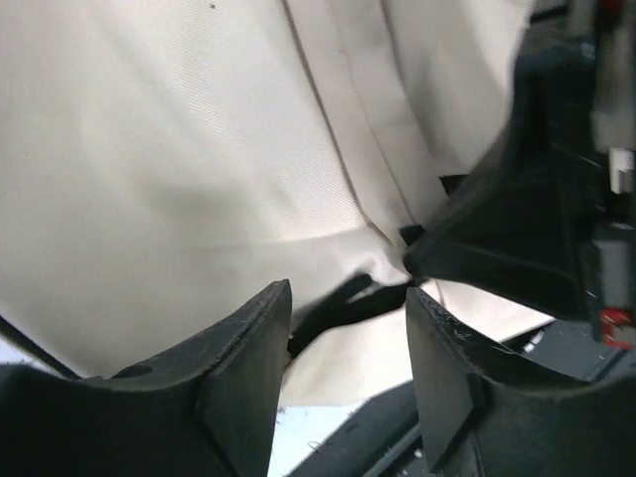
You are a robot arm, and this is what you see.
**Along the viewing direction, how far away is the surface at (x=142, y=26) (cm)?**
The surface at (x=142, y=26) sits about 21.0 cm away.

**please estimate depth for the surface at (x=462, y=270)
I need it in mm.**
Approximately 173 mm.

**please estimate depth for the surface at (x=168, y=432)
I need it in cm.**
The camera is 5.6 cm from the surface at (x=168, y=432).

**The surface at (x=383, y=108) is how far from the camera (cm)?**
Maybe 20.5 cm.

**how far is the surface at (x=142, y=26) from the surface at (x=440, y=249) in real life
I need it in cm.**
About 17.5 cm.

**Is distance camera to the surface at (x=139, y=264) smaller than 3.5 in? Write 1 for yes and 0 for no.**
0

